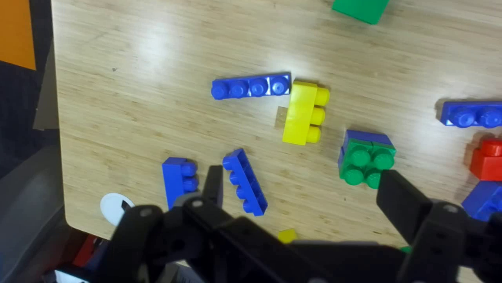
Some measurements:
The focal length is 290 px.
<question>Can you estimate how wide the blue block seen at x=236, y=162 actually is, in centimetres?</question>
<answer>Around 4.1 centimetres.</answer>
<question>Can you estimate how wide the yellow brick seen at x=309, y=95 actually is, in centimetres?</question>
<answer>Around 5.7 centimetres.</answer>
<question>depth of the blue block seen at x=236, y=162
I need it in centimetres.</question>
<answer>Around 51.4 centimetres.</answer>
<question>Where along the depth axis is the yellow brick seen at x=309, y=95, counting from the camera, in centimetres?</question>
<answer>Around 44.0 centimetres.</answer>
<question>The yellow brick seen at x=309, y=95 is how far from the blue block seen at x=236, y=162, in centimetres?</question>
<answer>Around 17.4 centimetres.</answer>
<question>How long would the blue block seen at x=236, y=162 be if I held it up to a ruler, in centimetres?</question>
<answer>Around 13.3 centimetres.</answer>
